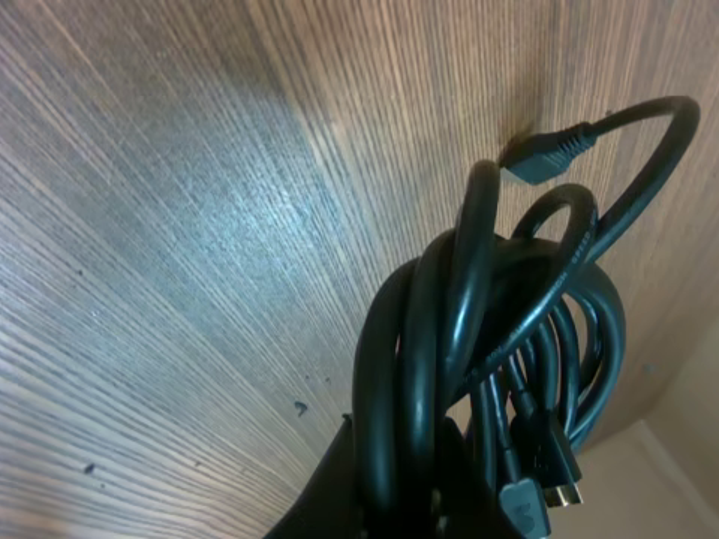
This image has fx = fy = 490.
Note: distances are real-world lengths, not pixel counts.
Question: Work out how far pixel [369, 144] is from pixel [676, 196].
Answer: Roughly 245 millimeters in a straight line.

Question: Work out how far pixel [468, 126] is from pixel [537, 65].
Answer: Roughly 37 millimeters in a straight line.

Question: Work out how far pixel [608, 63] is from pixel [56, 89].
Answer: Roughly 209 millimeters in a straight line.

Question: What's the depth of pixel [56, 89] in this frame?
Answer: 139 millimeters, roughly.

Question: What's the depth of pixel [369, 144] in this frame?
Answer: Somewhere near 191 millimeters.

